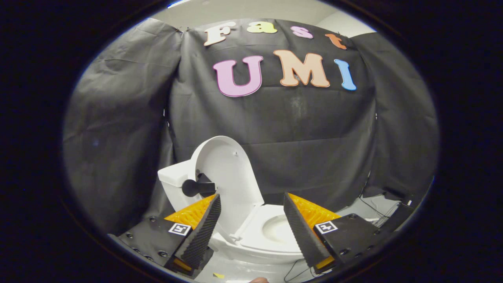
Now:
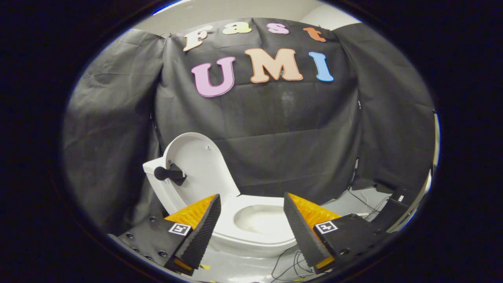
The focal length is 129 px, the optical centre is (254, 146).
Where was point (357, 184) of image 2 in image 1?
[368, 192]
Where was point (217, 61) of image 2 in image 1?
[244, 59]
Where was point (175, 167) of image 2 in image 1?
[205, 178]
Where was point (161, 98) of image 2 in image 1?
[177, 94]
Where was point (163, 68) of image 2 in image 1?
[180, 62]
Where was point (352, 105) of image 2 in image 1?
[370, 115]
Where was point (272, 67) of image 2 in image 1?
[301, 71]
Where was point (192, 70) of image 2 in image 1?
[214, 66]
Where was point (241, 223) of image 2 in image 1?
[265, 233]
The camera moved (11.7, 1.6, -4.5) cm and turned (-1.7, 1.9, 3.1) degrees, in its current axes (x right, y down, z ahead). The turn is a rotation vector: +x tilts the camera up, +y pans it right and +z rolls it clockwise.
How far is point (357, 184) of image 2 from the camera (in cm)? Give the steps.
Match in image 1: (368, 192)
Lens distortion: too large to triangulate
Depth by eye: about 84.8 cm
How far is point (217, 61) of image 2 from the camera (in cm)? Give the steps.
Match in image 1: (244, 59)
Lens distortion: too large to triangulate
Depth by eye: about 61.5 cm
